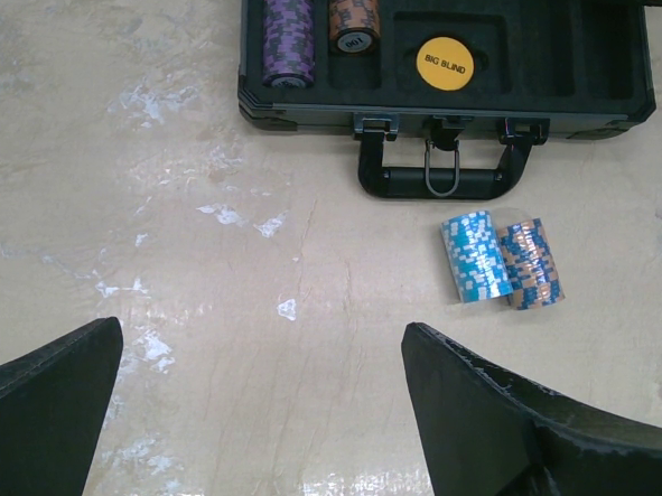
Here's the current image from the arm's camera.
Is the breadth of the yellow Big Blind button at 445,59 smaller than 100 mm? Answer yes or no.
yes

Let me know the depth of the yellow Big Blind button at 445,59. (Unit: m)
approx. 0.397 m

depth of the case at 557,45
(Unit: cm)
approx. 39.9 cm

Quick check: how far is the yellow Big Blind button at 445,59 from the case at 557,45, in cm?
approx. 9.6 cm

